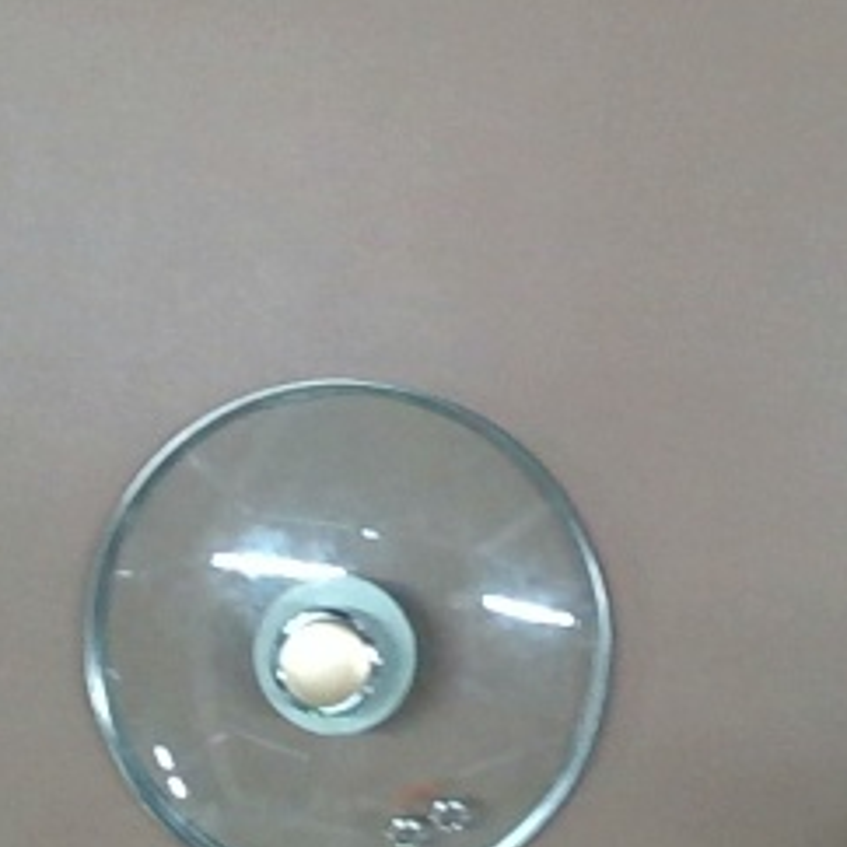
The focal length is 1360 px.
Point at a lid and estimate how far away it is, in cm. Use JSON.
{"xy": [348, 607], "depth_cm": 59.5}
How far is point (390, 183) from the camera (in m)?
0.63
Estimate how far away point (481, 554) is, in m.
0.62
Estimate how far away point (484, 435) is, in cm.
62.0
